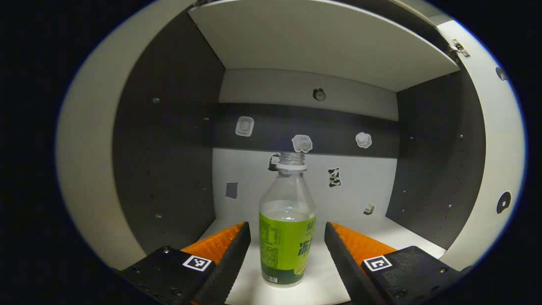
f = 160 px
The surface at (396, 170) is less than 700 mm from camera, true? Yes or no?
yes

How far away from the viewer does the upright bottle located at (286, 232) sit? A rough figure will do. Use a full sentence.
The scene depth at the upright bottle located at (286, 232) is 128 mm.

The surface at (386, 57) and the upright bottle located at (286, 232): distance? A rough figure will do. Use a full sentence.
Between the surface at (386, 57) and the upright bottle located at (286, 232), the distance is 368 mm.

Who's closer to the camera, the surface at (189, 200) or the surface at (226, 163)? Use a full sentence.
Of the surface at (226, 163) and the surface at (189, 200), the one nearer the lens is the surface at (189, 200).

